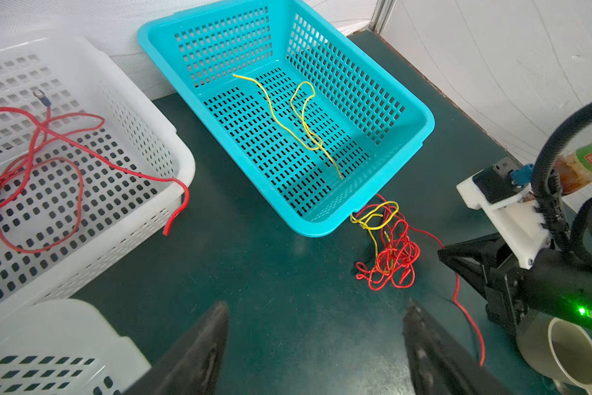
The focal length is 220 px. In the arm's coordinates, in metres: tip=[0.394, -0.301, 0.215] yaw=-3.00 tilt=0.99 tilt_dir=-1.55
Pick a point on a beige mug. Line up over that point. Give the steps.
Beige mug: at (573, 354)
Going straight down, the gripper lands at: (282, 320)
Offset right in the picture ≈ 0.363 m
Offset up in the picture ≈ -0.038 m
Picture right, in the arm's axes = (cos(yaw), sin(yaw)) = (cos(-3.00), sin(-3.00)) = (-0.990, -0.141)
Picture up, in the arm's axes = (-sin(yaw), cos(yaw)) = (0.141, -0.990)
Move = offset right × picture right + offset up × picture up = 0.363 × (-0.990, -0.141) + (-0.038) × (0.141, -0.990) = (-0.365, -0.014) m
Target = tip + move = (0.394, -0.301) + (-0.365, -0.014) = (0.029, -0.315) m
Length of the move = √((-0.365)² + (-0.014)²) = 0.365 m
Already lined up (within 0.02 m)? 0.365 ≥ 0.02, so no
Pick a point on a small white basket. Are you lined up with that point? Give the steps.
Small white basket: at (50, 62)
Going straight down, the gripper lands at: (282, 320)
Offset right in the picture ≈ -0.296 m
Offset up in the picture ≈ 0.253 m
Picture right, in the arm's axes = (cos(yaw), sin(yaw)) = (cos(-3.00), sin(-3.00)) = (-0.990, -0.141)
Picture up, in the arm's axes = (-sin(yaw), cos(yaw)) = (0.141, -0.990)
Move = offset right × picture right + offset up × picture up = -0.296 × (-0.990, -0.141) + 0.253 × (0.141, -0.990) = (0.329, -0.209) m
Target = tip + move = (0.394, -0.301) + (0.329, -0.209) = (0.723, -0.510) m
Length of the move = √(0.329² + (-0.209)²) = 0.390 m
Lined up (within 0.02 m)? 0.390 ≥ 0.02, so no
